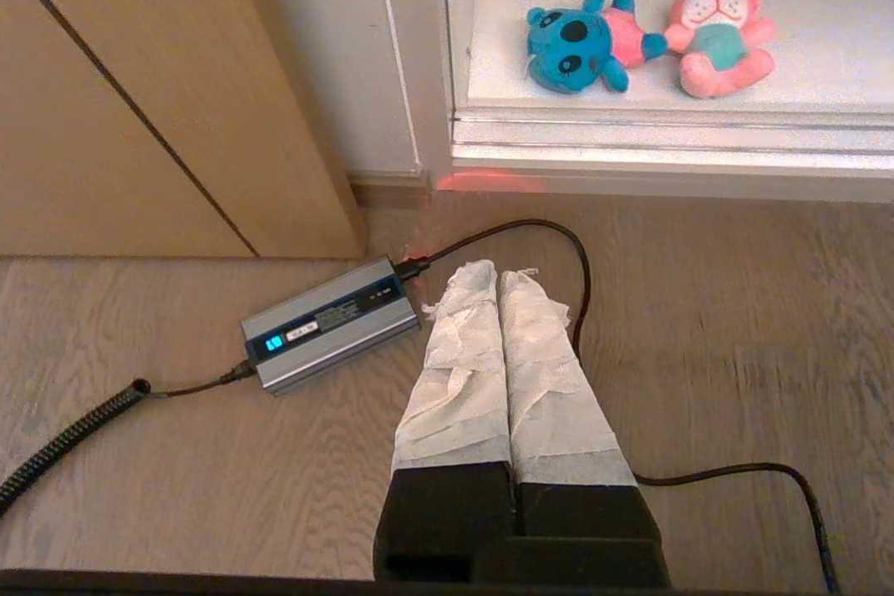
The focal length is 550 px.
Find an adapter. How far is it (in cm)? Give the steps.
Position in the image: (343, 317)
Opposite edges: (253, 362), (404, 290)
Span in pixels = sqrt((404 - 253)**2 + (362 - 290)**2) = 167 px
Actual span ~ 22.5 cm
Distance from the camera = focal length * actual span / span in pixels = 550 * 22.5 / 167 = 74.1 cm
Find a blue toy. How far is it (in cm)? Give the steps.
Position in the image: (589, 43)
Opposite edges: (527, 46), (667, 44)
Span in pixels = sqrt((667 - 527)**2 + (46 - 44)**2) = 140 px
Actual span ~ 20.0 cm
Distance from the camera = focal length * actual span / span in pixels = 550 * 20.0 / 140 = 78.6 cm
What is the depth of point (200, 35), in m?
0.45
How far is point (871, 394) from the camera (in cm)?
71.7
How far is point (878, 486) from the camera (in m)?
0.68
